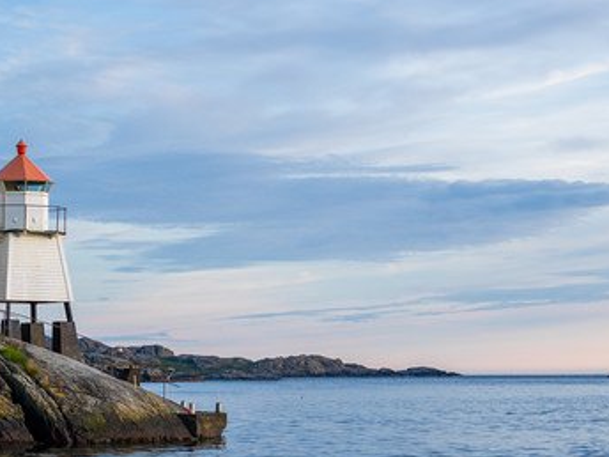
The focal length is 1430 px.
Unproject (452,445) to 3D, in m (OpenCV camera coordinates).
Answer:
(6.06, 8.89, 57.97)

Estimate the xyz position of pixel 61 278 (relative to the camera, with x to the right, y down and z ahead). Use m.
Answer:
(-9.79, 2.05, 57.55)

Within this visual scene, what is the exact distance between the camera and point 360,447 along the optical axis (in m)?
56.6

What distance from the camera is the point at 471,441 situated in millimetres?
60811

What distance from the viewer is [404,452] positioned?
2084 inches

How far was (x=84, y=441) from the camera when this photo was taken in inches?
1873

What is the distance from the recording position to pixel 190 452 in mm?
48148

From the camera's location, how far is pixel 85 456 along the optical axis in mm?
42978

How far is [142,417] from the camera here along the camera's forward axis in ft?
164

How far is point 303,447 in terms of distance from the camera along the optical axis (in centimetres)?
5616

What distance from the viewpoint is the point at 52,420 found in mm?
46853
